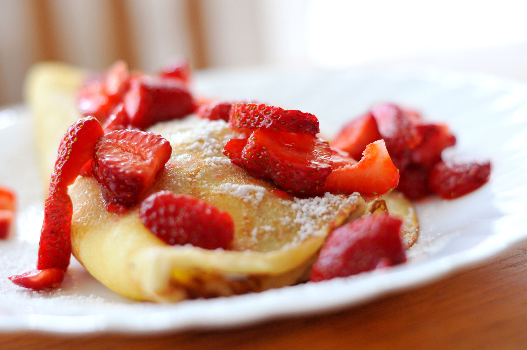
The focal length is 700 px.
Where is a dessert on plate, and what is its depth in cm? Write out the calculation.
Position in the image: (203, 189)
Edge pixels: (41, 157), (415, 230)
Size in pixels = sqrt((415 - 41)**2 + (230 - 157)**2) = 381 px
Physical size ~ 11.9 cm
Depth = focal length * physical size / size in pixels = 700 * 11.9 / 381 = 21.9 cm
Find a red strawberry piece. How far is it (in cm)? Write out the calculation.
Position in the image: (360, 248)
Edge pixels: (311, 269), (400, 228)
Size in pixels = sqrt((400 - 311)**2 + (269 - 228)**2) = 98 px
Physical size ~ 2.7 cm
Depth = focal length * physical size / size in pixels = 700 * 2.7 / 98 = 19.3 cm
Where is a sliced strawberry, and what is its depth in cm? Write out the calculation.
Position in the image: (186, 220)
Edge pixels: (140, 206), (233, 235)
Size in pixels = sqrt((233 - 140)**2 + (235 - 206)**2) = 97 px
Physical size ~ 2.8 cm
Depth = focal length * physical size / size in pixels = 700 * 2.8 / 97 = 20.2 cm
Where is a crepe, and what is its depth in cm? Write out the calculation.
Position in the image: (203, 177)
Edge pixels: (42, 161), (411, 243)
Size in pixels = sqrt((411 - 42)**2 + (243 - 161)**2) = 378 px
Physical size ~ 11.6 cm
Depth = focal length * physical size / size in pixels = 700 * 11.6 / 378 = 21.5 cm
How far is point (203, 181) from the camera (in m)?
0.22
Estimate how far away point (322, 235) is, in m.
0.21
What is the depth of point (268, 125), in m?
0.22
